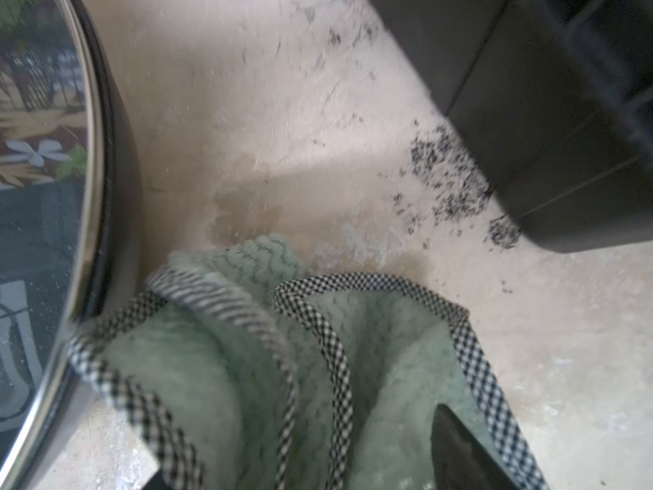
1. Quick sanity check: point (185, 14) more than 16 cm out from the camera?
Yes
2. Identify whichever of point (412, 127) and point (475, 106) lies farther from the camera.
Point (412, 127)
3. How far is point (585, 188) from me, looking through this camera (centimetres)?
Approx. 11.7 cm
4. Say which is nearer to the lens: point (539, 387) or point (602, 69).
Point (602, 69)
